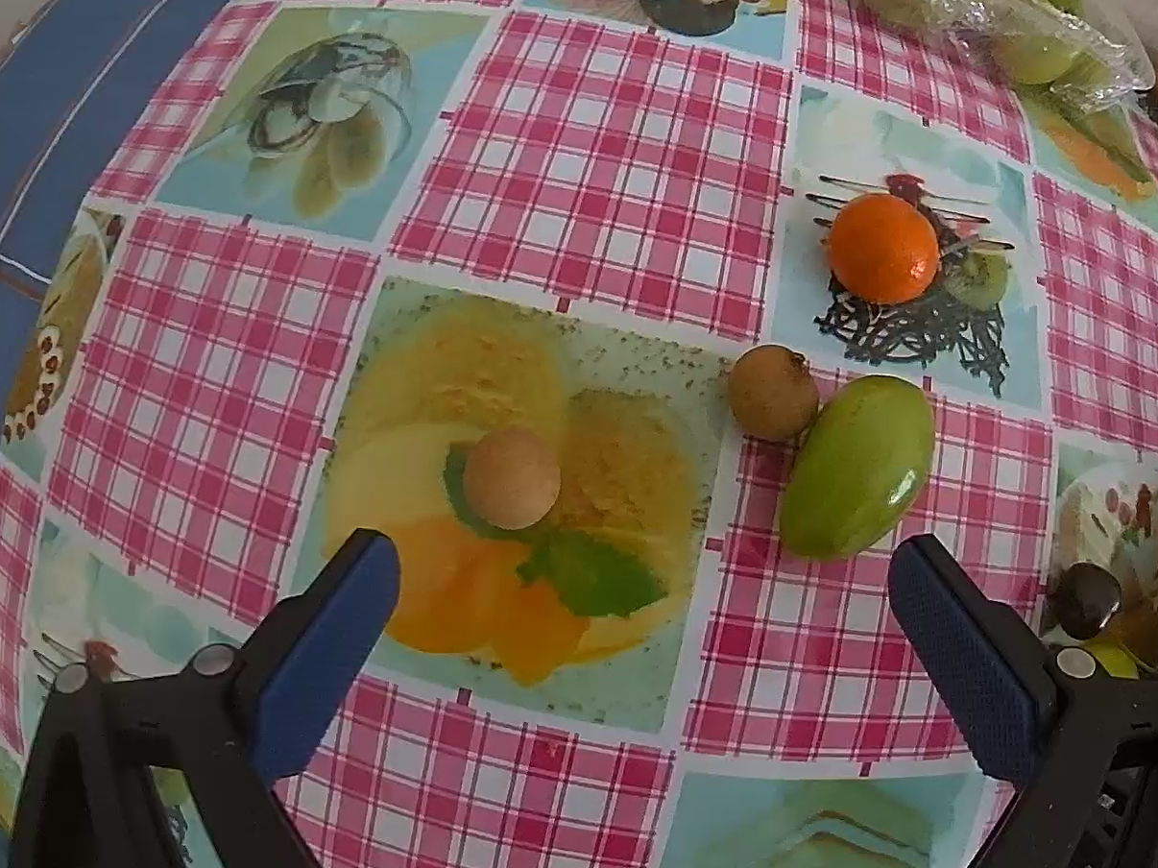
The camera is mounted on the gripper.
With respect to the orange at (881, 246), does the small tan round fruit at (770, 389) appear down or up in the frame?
Down
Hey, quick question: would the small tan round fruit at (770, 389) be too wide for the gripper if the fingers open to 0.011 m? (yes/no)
Yes
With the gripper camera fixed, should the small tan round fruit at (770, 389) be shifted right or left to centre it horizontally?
Left
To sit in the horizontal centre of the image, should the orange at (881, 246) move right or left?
Left
